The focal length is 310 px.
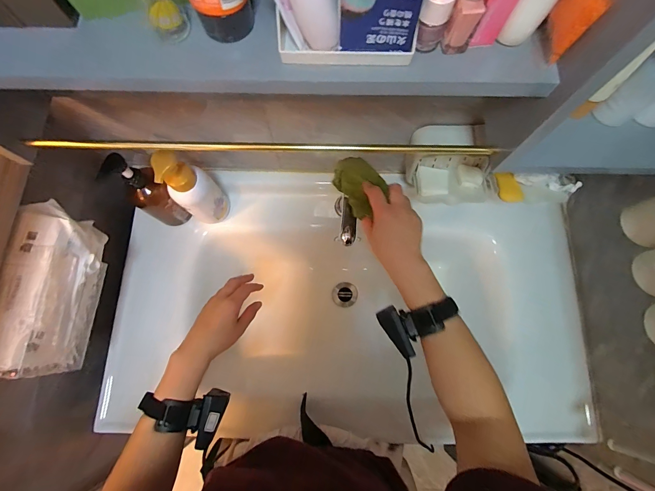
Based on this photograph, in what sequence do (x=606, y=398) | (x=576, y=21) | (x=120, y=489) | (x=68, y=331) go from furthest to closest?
1. (x=606, y=398)
2. (x=68, y=331)
3. (x=120, y=489)
4. (x=576, y=21)

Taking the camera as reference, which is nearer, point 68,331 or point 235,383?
point 68,331

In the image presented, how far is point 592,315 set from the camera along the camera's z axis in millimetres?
588

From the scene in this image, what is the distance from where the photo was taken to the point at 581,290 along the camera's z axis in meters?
0.615

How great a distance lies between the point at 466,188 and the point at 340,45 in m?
0.346

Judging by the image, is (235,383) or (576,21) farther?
(235,383)

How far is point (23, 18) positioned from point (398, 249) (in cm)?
45.7

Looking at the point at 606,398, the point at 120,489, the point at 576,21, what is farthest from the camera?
the point at 606,398

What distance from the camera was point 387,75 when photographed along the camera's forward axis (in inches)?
11.44

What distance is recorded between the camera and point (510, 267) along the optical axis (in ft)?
2.059

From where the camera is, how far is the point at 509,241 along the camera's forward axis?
0.632 m

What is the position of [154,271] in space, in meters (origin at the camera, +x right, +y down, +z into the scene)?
(-0.355, 0.053, 0.646)

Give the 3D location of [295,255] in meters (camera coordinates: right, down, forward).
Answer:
(-0.078, 0.024, 0.757)

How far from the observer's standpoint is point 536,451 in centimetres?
68.6

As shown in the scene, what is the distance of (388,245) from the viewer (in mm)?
436

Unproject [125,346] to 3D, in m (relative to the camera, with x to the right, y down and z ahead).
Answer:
(-0.389, 0.195, 0.605)

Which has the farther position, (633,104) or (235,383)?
(235,383)

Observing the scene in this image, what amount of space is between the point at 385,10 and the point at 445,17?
0.054 m

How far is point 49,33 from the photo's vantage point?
0.298 m

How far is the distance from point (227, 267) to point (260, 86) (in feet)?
1.550

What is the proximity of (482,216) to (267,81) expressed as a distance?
53.2 centimetres

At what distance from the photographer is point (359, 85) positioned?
0.996 feet

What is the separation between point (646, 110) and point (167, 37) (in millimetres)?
528
